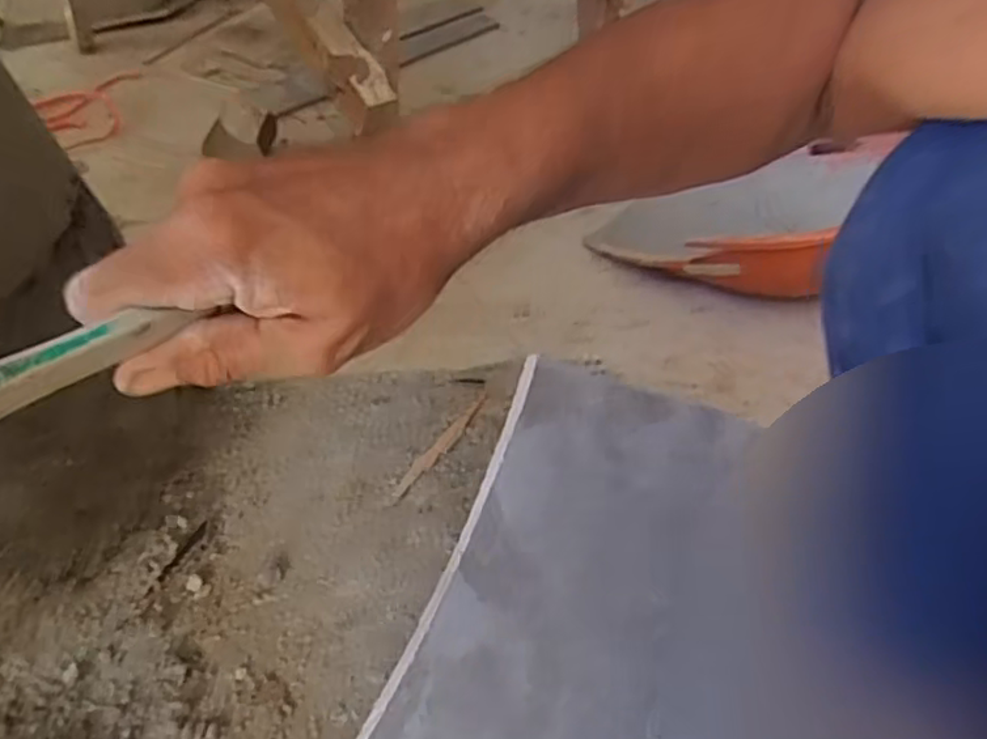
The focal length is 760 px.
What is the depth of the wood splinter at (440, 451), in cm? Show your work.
Opposite edges: (486, 400), (390, 498)
Physical size ≈ 9.6 cm
Size in pixels = √((486 − 390)² + (498 − 400)²) = 137 px
Depth = focal length × physical size ÷ size in pixels = 760 × 9.6 ÷ 137 = 53.3 cm
